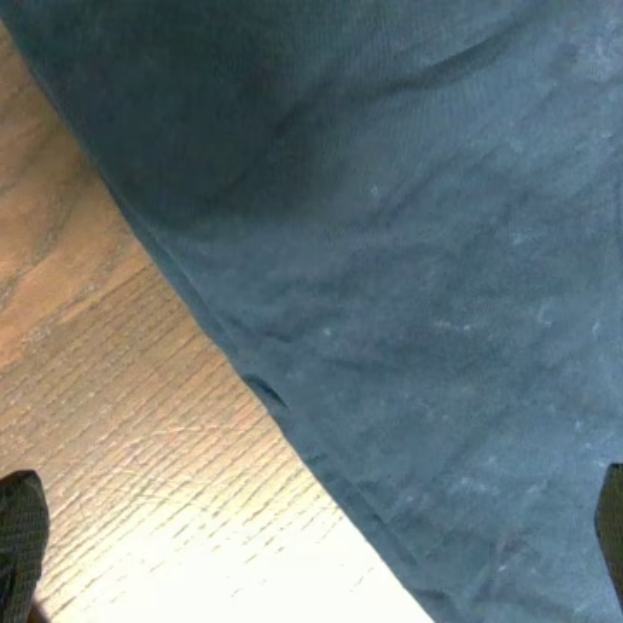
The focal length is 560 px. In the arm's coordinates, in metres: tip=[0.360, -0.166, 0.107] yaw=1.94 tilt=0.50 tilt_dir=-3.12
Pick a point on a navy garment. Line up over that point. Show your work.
Navy garment: pixel (513, 244)
Spot straight below the gripper: (260, 417)
Gap right in the image ~ 0.093 m
Gap up in the image ~ 0.065 m
Image right, in the arm's axes = (cos(yaw), sin(yaw)) = (cos(1.94), sin(1.94)) = (-0.361, 0.933)
Image up, in the arm's axes = (-sin(yaw), cos(yaw)) = (-0.933, -0.361)
Move = gap right * image right + gap up * image up = 0.093 * (-0.361, 0.933) + 0.065 * (-0.933, -0.361) = (-0.094, 0.063) m
Target = tip + move = (0.360, -0.166) + (-0.094, 0.063) = (0.266, -0.103) m
Distance to move = sqrt((-0.094)**2 + 0.063**2) = 0.113 m
Lined up to begin with (within 0.02 m)? 0.113 >= 0.02, so no
